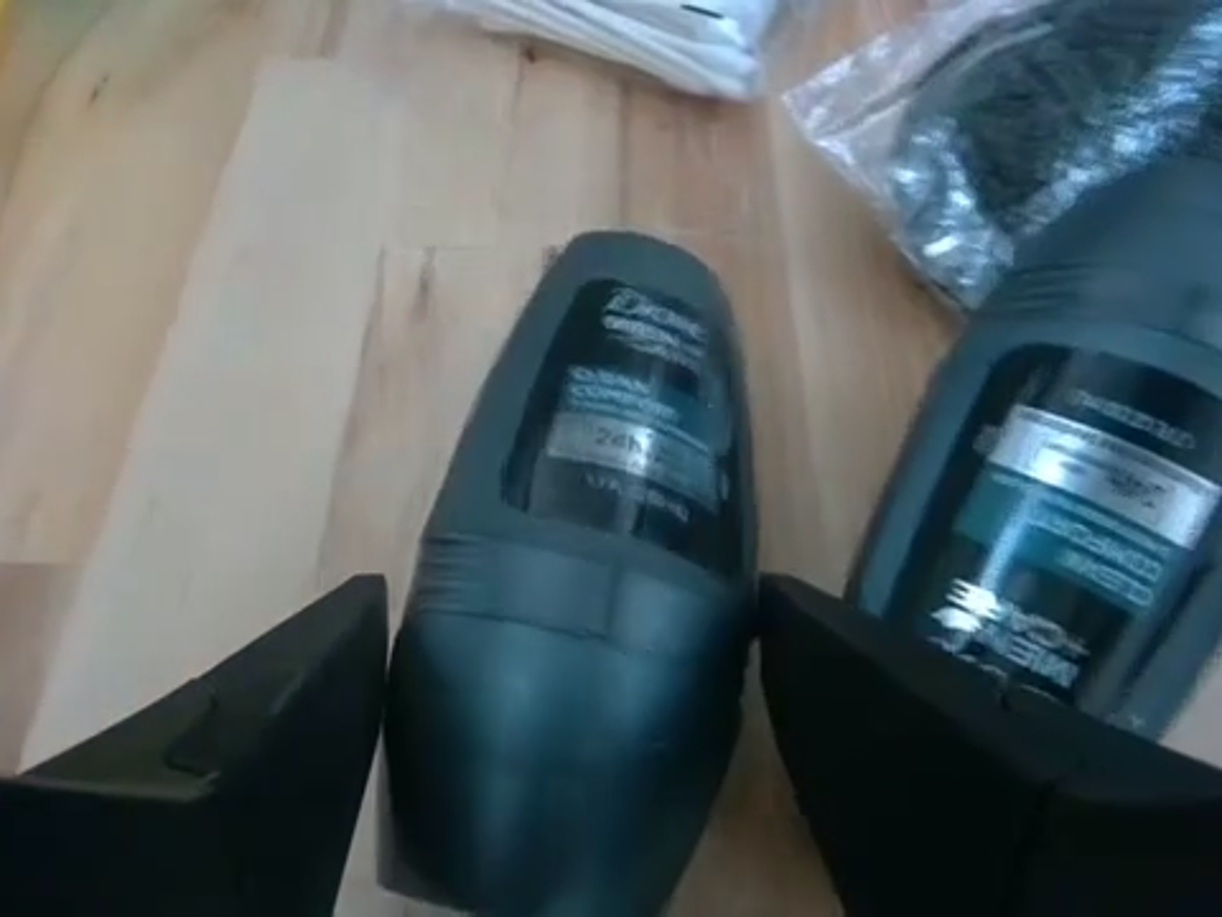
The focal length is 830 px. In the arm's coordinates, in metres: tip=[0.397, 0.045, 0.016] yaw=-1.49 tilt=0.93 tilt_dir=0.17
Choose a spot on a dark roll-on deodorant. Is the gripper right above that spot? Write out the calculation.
Dark roll-on deodorant: pixel (596, 485)
Where the gripper would land: (585, 609)
Gap right in the image ≈ 0.002 m
Gap up in the image ≈ 0.011 m
Image right, in the arm's axes = (cos(yaw), sin(yaw)) = (cos(-1.49), sin(-1.49)) = (0.081, -0.997)
Image up, in the arm's axes = (-sin(yaw), cos(yaw)) = (0.997, 0.081)
Move = gap right × image right + gap up × image up = 0.002 × (0.081, -0.997) + 0.011 × (0.997, 0.081) = (0.011, -0.001) m
Target = tip + move = (0.397, 0.045) + (0.011, -0.001) = (0.408, 0.044) m
Length of the move = √(0.011² + (-0.001)²) = 0.011 m
Lined up (within 0.02 m)? 0.011 < 0.02, so yes
